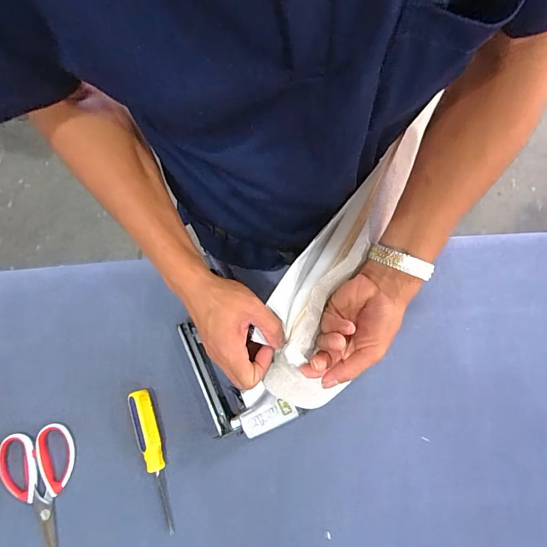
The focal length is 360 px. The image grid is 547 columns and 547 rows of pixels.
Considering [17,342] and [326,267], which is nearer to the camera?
[326,267]

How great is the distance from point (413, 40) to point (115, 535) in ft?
2.063

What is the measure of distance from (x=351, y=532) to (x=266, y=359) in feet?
1.015

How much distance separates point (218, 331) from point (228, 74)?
0.694 ft

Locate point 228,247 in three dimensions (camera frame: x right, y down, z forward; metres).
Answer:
(-0.064, -0.032, 0.512)

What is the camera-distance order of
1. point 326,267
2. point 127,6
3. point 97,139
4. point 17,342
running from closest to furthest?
1. point 127,6
2. point 97,139
3. point 326,267
4. point 17,342

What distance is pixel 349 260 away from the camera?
0.372m

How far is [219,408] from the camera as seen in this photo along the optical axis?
1.636 ft

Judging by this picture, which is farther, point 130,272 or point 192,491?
point 130,272

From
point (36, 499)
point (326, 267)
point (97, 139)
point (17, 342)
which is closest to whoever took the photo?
point (97, 139)

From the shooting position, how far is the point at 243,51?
0.746 ft

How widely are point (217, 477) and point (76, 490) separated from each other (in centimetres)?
19.6

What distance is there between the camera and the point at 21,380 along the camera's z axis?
0.526m

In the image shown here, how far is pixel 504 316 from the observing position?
0.570 metres

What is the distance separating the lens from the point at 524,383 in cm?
54.5

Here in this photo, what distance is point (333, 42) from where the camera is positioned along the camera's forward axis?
0.220 m

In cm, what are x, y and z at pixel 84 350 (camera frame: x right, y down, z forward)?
(-28.7, 12.1, 54.2)

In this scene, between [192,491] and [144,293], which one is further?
[144,293]

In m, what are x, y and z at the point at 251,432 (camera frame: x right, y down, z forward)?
(-0.030, 0.221, 0.477)

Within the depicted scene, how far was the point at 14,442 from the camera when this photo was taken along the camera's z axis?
0.494 meters

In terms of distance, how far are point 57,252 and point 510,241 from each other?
1405 mm

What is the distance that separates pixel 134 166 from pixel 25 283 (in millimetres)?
354

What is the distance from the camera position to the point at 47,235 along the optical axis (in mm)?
1371
